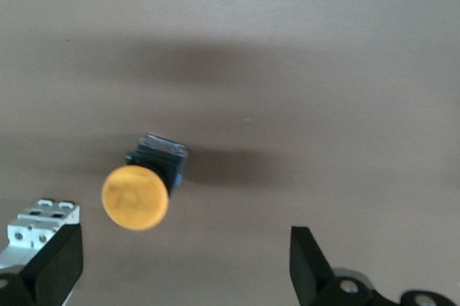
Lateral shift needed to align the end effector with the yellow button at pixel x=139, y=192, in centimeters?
3.1 centimeters left, approximately.
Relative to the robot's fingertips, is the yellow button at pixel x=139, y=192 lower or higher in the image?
In the image, the yellow button at pixel x=139, y=192 appears higher than the robot's fingertips.
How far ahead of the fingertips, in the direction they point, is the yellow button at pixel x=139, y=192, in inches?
About 1.6 inches, forward only.
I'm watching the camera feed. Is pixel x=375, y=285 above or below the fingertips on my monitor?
Pixel x=375, y=285 appears below the fingertips in the photo.
